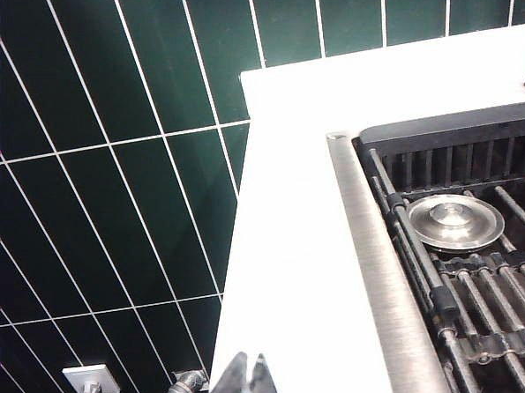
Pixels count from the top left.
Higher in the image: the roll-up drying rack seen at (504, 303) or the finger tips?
In the image, the roll-up drying rack seen at (504, 303) appears higher than the finger tips.

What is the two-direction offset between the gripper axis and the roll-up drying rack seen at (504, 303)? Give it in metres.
Shift 0.161m right and 0.121m down.

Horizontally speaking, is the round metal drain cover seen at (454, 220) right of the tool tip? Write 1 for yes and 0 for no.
1

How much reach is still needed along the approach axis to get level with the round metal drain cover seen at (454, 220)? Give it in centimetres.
About 24.1cm along the axis.

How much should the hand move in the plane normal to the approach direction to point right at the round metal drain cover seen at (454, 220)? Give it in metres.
The gripper should go 0.152m right and 0.103m down.

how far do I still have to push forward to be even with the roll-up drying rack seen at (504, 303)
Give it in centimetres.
Roughly 15.5cm ahead of the tips.

